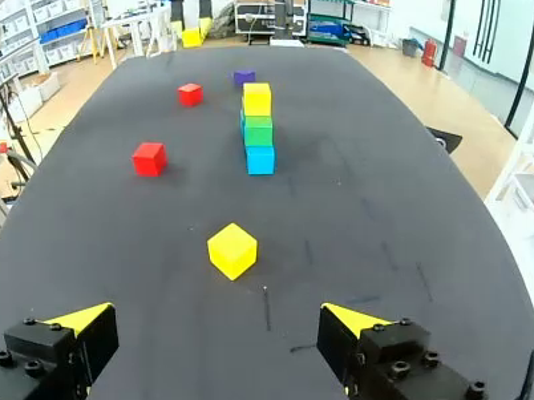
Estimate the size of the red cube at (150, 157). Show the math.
Physical size ≈ 4.2 cm
Endpoints: (150, 142), (150, 176)
Size in pixels = 176 - 142 = 34 px
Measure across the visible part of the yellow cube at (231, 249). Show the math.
Physical size ≈ 4.0 cm
Endpoints: (216, 234), (249, 267)
Size in pixels = √((249 - 216)² + (267 - 234)²) = 47 px
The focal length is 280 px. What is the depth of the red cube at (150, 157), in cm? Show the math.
Depth = focal length × physical size / size in pixels = 280 × 4.2 / 34 = 34.6 cm
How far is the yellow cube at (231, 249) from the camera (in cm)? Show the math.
Depth = focal length × physical size / size in pixels = 280 × 4.0 / 47 = 23.8 cm
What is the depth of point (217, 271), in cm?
24.6
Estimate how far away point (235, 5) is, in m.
2.94
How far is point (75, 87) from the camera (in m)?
2.77
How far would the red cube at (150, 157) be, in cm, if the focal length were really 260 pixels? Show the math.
Depth = focal length × physical size / size in pixels = 260 × 4.2 / 34 = 32.1 cm
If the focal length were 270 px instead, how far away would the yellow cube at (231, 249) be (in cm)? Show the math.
Depth = focal length × physical size / size in pixels = 270 × 4.0 / 47 = 23.0 cm
